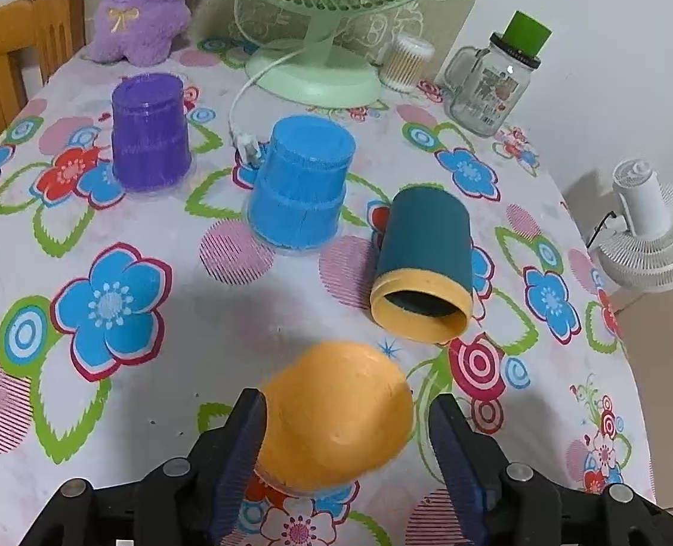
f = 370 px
> From the camera, how far is the spot at (112, 284)?
roughly 21.1 cm
> Pick the farther one: the orange cup located at (336, 416) or the flowered tablecloth located at (101, 394).
the flowered tablecloth
> Can you measure the blue cup located at (301, 191) to the spot at (235, 53)?
roughly 34.3 cm
> Camera-to-blue cup located at (301, 191) range?
roughly 22.0 cm
> What distance is there between the purple cup located at (151, 131) and the flowered tablecloth located at (101, 394)?
roughly 17.3 cm
> dist the spot at (491, 21) to the orange cup located at (336, 416)?
roughly 59.1 cm
